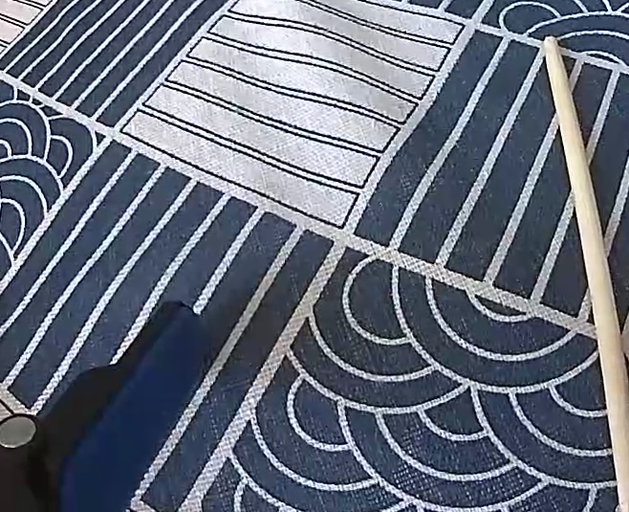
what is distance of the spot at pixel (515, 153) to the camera 5.2 inches.
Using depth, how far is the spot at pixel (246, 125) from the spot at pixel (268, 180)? 0.7 inches.
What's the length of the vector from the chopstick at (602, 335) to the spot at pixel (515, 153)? 1.9 inches.
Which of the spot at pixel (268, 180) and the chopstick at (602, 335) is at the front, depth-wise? The chopstick at (602, 335).
